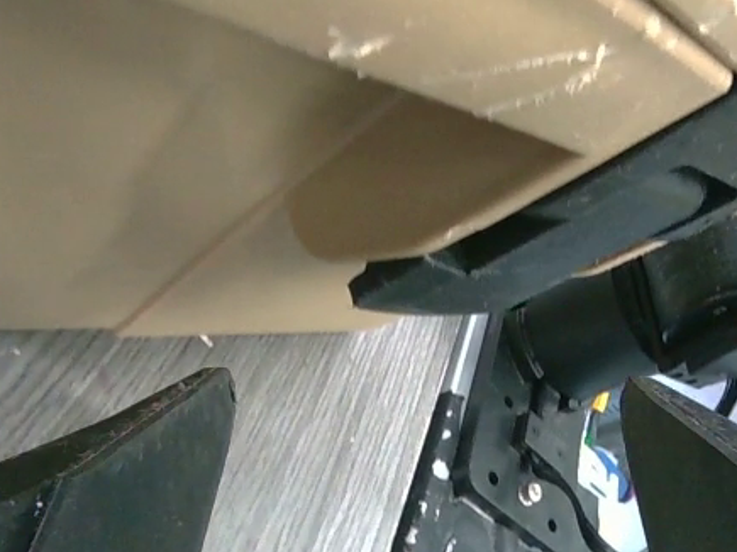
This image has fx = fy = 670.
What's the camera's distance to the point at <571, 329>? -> 289 millimetres
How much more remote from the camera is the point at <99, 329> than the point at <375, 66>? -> 142 millimetres
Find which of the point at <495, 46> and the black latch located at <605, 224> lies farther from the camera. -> the black latch located at <605, 224>
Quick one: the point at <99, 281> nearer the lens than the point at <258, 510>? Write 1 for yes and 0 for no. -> 1
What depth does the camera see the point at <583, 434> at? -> 330 millimetres
